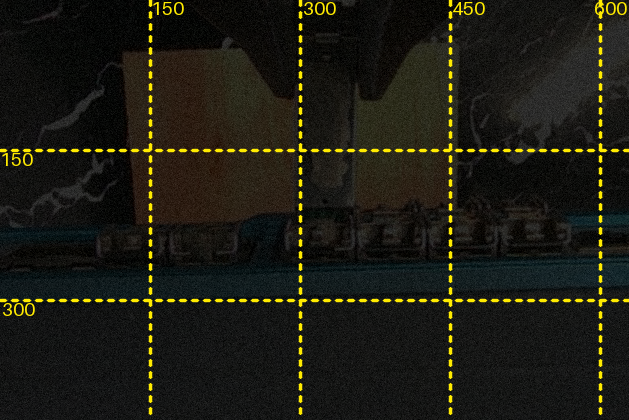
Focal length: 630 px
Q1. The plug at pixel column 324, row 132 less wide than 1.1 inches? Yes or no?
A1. yes

